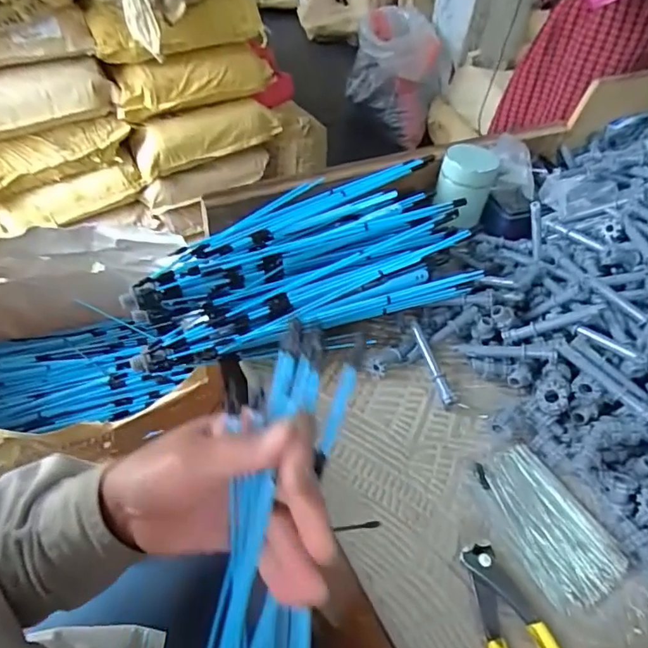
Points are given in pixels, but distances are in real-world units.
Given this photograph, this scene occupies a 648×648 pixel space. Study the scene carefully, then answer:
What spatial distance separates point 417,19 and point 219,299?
2.216m

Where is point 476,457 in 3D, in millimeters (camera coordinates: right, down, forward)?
(135, 118, 449)

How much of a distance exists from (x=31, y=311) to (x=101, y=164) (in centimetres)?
69.6

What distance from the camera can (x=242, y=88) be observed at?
4.383 ft

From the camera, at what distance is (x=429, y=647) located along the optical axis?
0.347 metres

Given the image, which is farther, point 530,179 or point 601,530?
point 530,179

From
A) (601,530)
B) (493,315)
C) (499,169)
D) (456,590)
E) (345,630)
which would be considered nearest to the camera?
(456,590)

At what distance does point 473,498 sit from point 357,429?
0.370ft

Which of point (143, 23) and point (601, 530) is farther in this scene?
point (143, 23)

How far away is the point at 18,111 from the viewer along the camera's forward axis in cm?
114.5

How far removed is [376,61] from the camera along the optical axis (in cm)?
218.8

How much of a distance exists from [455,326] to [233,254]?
23.6 cm

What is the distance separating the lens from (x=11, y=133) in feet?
3.805

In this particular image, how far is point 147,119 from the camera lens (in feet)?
4.251

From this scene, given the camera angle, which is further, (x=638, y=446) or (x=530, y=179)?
(x=530, y=179)

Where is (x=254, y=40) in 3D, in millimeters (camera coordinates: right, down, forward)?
(-182, -739, 1320)

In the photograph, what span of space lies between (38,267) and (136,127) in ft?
2.356

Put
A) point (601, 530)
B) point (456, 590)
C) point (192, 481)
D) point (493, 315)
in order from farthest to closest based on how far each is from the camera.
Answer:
point (493, 315) → point (601, 530) → point (456, 590) → point (192, 481)

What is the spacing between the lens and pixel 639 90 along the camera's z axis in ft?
2.341

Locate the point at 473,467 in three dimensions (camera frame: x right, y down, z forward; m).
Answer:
(0.130, 0.125, 0.442)

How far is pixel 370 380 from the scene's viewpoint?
0.502m

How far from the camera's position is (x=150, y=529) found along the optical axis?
26.2 centimetres

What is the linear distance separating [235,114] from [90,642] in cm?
126.5
